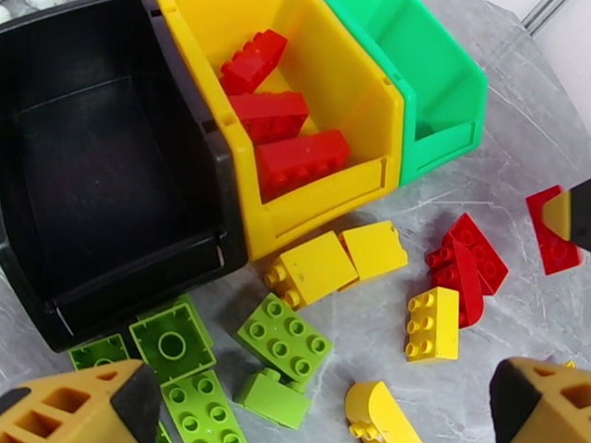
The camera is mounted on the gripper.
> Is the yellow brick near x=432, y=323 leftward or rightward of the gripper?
Right
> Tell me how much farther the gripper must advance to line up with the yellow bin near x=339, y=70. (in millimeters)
217mm
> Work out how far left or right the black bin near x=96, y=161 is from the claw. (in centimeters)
15.0cm left
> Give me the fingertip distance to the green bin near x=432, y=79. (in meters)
0.315m
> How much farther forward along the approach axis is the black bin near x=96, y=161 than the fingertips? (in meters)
0.146m
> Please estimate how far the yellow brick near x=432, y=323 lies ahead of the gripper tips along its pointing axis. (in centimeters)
11.3cm
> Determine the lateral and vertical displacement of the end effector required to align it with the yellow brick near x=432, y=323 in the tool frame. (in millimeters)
66mm right, then 99mm down
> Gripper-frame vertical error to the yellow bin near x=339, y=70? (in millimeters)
38mm up
